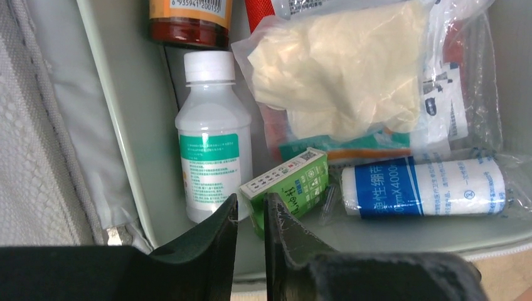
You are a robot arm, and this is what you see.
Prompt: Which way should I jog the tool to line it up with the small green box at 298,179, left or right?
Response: The answer is right.

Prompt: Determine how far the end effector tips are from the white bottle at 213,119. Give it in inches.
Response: I estimate 1.9 inches.

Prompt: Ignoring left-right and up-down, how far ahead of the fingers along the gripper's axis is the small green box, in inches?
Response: The small green box: 0.5 inches.

